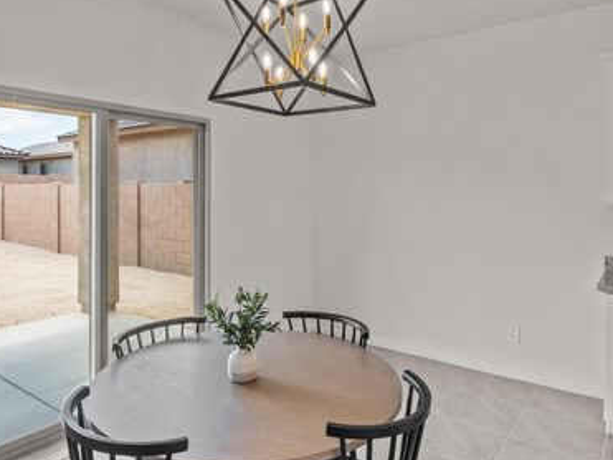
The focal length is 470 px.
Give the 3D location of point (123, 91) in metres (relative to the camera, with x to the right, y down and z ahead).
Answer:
(-1.24, -0.93, 3.09)

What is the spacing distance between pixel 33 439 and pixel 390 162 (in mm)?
3504

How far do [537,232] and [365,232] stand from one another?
4.97 feet

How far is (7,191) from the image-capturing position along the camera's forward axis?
2.79 m

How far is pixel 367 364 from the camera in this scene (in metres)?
2.16

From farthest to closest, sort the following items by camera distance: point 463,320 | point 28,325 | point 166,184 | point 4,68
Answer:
point 463,320, point 166,184, point 28,325, point 4,68

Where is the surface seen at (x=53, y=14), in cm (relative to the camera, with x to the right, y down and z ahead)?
(-151, -129, 270)

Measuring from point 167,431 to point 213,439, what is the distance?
0.16m

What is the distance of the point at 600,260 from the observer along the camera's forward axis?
3592 millimetres

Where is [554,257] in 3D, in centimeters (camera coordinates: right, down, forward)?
(189, 20, 377)

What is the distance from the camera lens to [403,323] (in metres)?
4.54

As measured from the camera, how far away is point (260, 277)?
170 inches

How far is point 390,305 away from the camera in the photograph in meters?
4.60

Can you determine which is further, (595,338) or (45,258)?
(595,338)

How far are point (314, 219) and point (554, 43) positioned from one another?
2.62 m

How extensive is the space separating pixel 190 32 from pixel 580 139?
3.03 meters

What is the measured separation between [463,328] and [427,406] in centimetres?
276

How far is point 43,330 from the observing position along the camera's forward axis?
3.01 metres

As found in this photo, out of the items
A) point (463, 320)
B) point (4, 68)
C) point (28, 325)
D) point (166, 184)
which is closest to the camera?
point (4, 68)

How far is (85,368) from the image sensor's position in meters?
3.14

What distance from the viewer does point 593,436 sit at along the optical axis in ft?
10.2

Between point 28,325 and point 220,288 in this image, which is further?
point 220,288

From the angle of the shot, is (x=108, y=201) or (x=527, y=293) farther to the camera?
(x=527, y=293)
